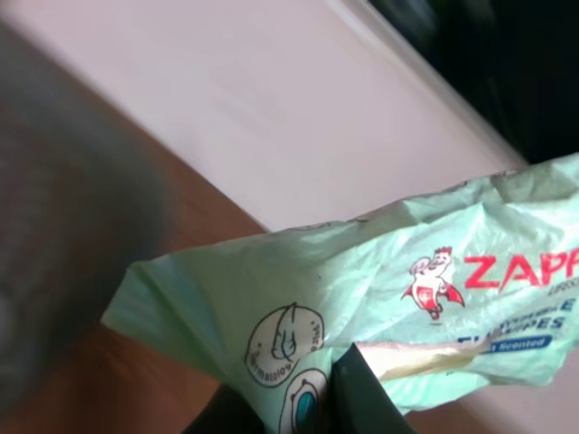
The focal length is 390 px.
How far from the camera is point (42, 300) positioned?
43.1cm

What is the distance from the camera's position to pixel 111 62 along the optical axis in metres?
0.635

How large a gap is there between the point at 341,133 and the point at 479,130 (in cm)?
19.0

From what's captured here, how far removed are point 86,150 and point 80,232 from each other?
0.462 feet

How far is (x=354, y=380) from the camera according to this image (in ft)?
0.209

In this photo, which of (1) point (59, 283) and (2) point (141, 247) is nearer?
(1) point (59, 283)

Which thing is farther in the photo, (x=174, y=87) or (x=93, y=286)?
(x=174, y=87)

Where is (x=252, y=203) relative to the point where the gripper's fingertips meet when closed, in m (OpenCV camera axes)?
(-0.065, -0.058, 0.606)

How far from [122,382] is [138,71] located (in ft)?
1.536

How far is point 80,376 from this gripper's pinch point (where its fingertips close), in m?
0.415

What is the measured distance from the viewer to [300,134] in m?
0.605

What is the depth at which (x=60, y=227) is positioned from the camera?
0.490 metres

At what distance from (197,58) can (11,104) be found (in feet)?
0.867

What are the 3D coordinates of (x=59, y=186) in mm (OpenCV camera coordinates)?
(-306, -41, 518)

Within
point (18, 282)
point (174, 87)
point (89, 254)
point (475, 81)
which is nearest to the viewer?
point (18, 282)

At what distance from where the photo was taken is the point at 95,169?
0.566 m

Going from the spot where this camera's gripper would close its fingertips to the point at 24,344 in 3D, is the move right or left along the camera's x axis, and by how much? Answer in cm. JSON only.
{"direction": "left", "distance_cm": 26.8}

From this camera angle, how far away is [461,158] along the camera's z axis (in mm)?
553

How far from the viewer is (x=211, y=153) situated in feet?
2.203

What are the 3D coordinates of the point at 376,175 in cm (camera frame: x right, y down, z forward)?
(13.4, -6.4, 60.2)

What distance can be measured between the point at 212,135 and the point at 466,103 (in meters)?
0.390

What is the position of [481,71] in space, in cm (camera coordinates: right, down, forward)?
(26.2, -19.8, 53.1)

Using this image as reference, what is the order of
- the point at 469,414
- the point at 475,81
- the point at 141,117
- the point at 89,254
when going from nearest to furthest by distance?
the point at 89,254, the point at 475,81, the point at 141,117, the point at 469,414

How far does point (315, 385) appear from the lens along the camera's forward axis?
6.6cm

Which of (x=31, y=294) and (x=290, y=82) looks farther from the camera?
(x=290, y=82)

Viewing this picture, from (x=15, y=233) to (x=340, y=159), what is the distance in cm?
44.0

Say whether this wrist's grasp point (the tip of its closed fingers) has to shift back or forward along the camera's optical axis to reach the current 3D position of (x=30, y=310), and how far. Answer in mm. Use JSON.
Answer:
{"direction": "forward", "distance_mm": 320}
